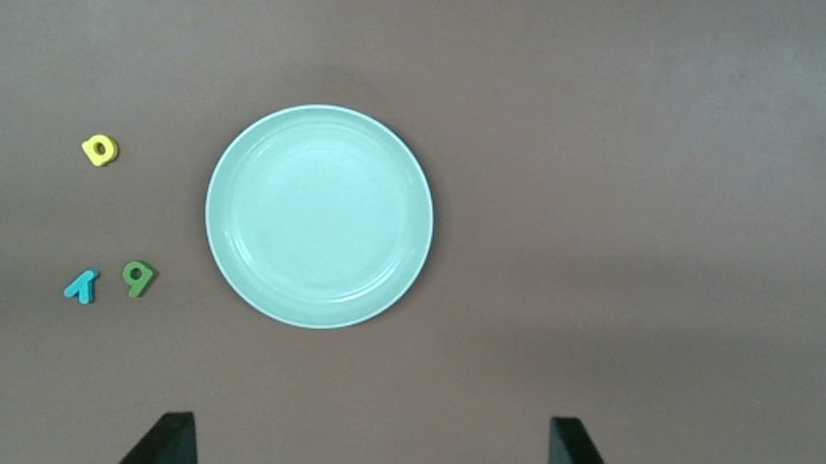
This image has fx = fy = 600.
Input: pointing line of jaws within 4 cm of the blue plate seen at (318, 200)
Answer in JSON.
Output: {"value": false}
Input: Along the gripper's forward direction, how far do the fingertips have left to the blue plate (cm)? Answer in JSON.
Output: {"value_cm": 38.8}
